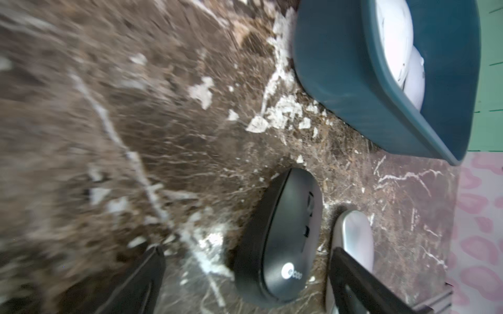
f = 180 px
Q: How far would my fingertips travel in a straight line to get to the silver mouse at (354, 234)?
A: around 6 inches
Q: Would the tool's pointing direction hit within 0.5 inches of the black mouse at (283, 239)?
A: no
